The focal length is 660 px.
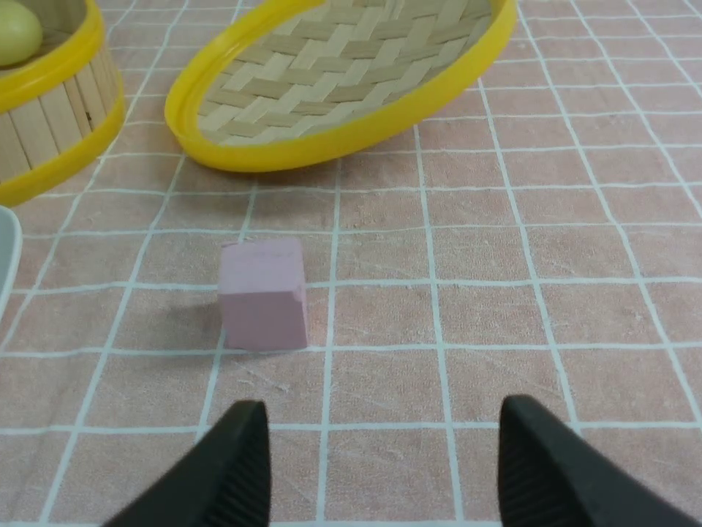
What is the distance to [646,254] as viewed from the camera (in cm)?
32.1

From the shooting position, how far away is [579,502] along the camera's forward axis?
80 mm

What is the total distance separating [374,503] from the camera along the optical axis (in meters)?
0.228

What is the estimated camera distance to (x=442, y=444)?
9.65 inches

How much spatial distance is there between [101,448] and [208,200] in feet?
0.529

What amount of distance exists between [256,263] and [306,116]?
160mm

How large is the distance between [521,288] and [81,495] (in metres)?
0.201

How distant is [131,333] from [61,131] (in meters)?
0.153

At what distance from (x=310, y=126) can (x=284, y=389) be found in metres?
0.187

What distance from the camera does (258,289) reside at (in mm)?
263

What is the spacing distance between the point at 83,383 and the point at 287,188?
157mm

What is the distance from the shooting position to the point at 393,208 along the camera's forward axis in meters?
0.359

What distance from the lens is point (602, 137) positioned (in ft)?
1.327

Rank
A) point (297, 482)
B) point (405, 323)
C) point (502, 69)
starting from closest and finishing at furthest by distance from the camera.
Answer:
1. point (297, 482)
2. point (405, 323)
3. point (502, 69)

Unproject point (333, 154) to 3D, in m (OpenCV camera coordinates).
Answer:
(-0.009, -0.055, 0.333)

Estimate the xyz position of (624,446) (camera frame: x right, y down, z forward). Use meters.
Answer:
(0.100, 0.067, 0.241)

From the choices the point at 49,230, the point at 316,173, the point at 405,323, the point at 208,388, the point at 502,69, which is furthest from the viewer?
the point at 502,69

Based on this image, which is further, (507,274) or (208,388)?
(507,274)

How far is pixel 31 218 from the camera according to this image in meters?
0.365

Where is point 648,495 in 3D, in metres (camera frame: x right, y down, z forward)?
(0.037, 0.029, 0.082)

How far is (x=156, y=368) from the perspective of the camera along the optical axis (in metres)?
0.280

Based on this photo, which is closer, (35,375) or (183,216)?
(35,375)

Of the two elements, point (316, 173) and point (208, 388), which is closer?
point (208, 388)
